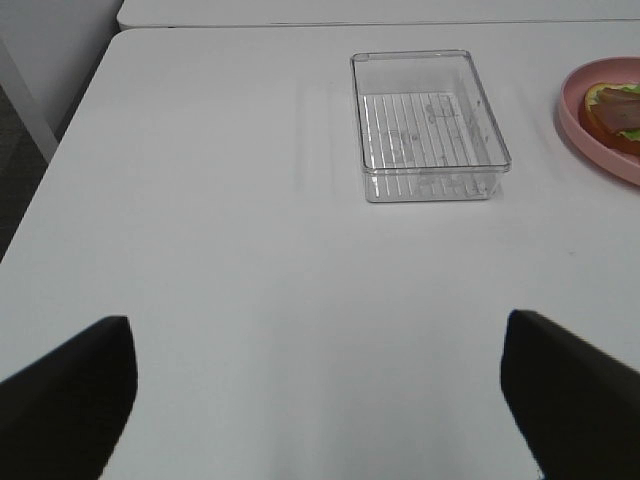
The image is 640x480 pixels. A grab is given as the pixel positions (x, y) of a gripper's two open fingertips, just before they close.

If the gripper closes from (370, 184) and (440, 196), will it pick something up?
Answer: No

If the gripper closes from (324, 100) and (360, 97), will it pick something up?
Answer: No

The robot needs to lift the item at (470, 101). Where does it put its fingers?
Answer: [[345, 133], [369, 133]]

